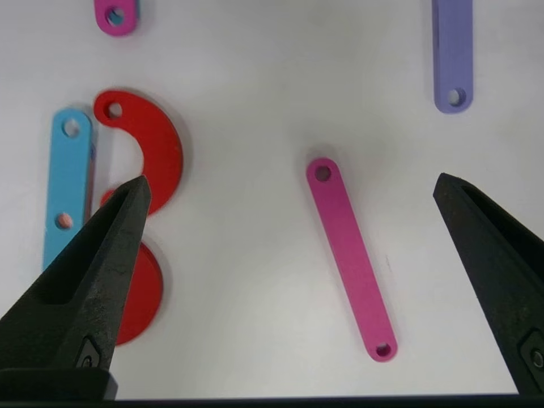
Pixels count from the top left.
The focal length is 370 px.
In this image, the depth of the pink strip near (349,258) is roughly 20.8 centimetres.
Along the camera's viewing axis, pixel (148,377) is 22.5 centimetres out.
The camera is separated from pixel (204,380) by 22.6 centimetres.
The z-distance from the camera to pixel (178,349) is 22.2 centimetres.
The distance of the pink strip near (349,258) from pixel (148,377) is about 14.4 centimetres.
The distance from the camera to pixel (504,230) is 9.3 centimetres.
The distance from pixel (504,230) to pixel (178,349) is 19.2 centimetres.
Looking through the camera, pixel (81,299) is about 7.4 centimetres away.
